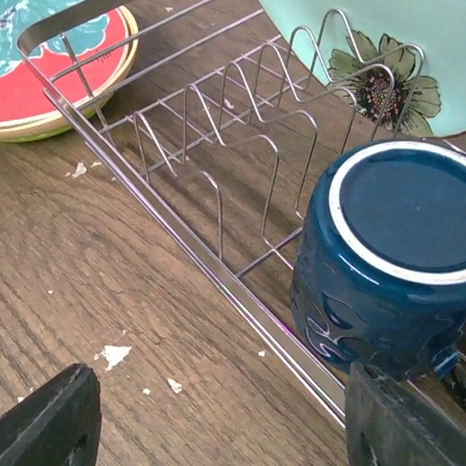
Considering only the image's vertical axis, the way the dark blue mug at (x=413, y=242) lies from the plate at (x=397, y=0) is down.
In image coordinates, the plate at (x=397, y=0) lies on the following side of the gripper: right.
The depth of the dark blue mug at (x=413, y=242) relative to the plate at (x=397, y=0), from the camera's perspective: closer.
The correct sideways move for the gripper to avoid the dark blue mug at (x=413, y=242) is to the left.
